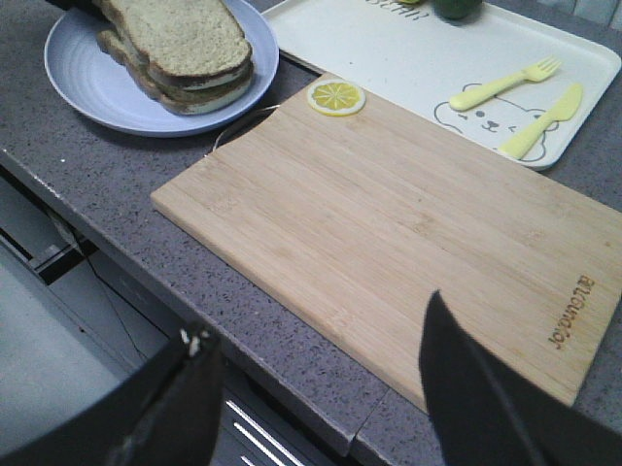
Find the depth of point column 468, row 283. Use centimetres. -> Approximately 34 centimetres
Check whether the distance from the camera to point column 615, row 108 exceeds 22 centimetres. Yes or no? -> Yes
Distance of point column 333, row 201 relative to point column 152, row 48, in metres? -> Approximately 0.23 metres
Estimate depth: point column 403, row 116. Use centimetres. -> Approximately 46 centimetres
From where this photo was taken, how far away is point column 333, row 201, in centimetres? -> Approximately 39 centimetres
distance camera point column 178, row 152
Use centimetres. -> Approximately 44 centimetres
